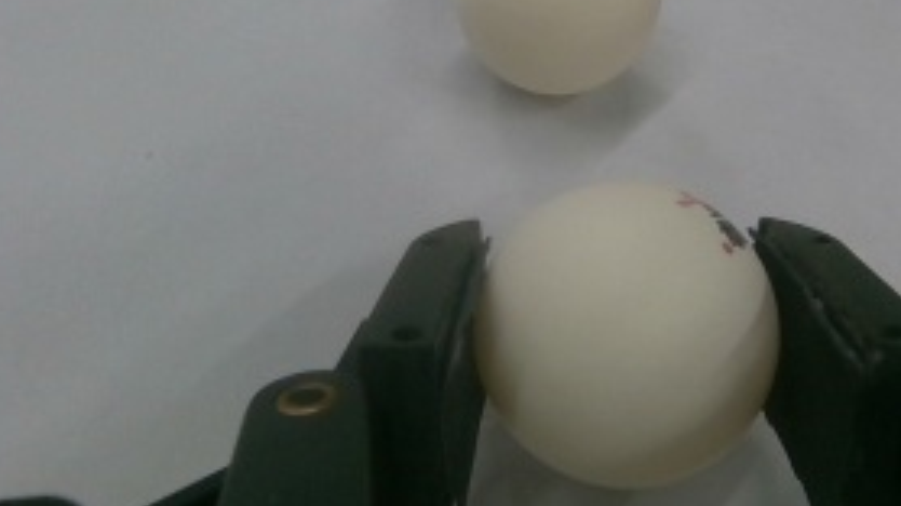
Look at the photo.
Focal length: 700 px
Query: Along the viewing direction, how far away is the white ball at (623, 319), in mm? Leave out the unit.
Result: 66
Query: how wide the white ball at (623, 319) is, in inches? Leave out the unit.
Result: 1.3
